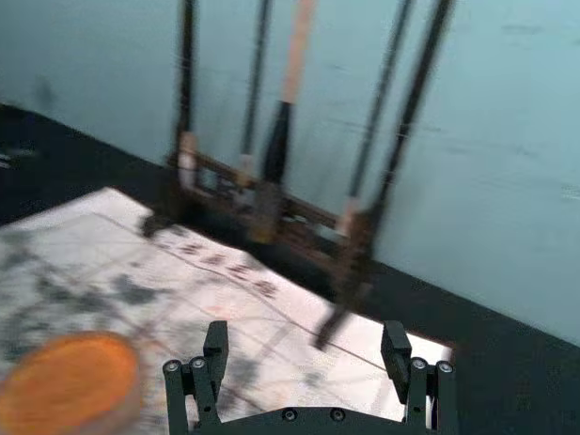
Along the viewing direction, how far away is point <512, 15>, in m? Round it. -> Approximately 0.33 m.
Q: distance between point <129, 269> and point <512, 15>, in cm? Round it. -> approx 45 cm
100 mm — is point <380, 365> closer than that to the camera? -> No.
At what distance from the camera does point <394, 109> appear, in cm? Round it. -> About 41 cm.
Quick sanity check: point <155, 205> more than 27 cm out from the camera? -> Yes.
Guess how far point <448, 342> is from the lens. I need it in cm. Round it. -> About 35 cm.
